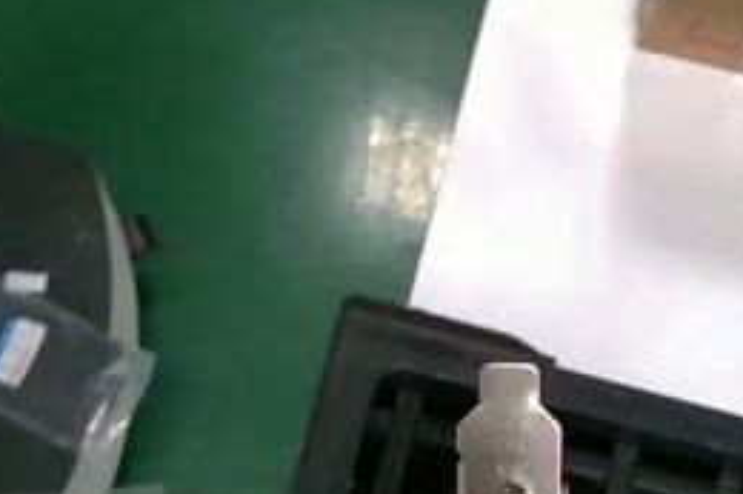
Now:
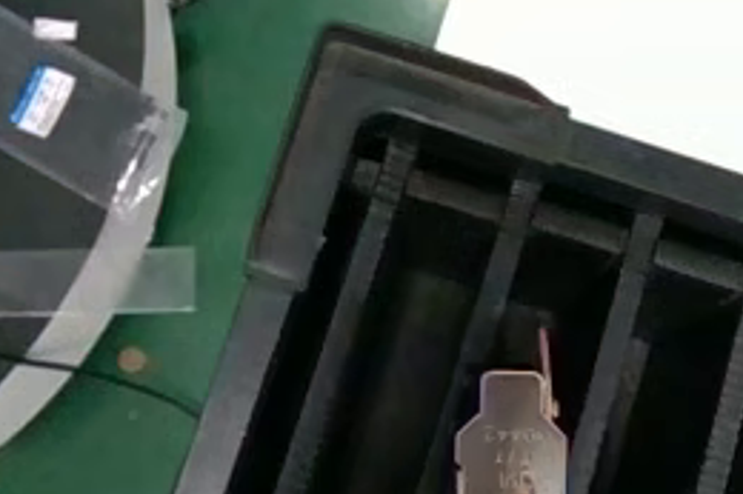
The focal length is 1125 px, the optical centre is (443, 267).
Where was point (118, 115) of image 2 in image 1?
[88, 361]
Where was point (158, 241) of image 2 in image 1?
[122, 481]
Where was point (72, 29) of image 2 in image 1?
[43, 281]
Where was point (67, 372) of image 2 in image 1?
out of view
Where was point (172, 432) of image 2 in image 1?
out of view
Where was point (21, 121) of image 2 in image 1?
out of view
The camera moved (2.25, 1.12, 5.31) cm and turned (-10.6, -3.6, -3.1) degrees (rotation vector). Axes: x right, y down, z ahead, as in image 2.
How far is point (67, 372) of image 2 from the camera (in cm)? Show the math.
Same point in image 1: out of view, so can't triangulate
Depth ≈ 101.3 cm
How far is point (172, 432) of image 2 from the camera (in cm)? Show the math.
Same point in image 1: out of view, so can't triangulate
Depth ≈ 110.2 cm
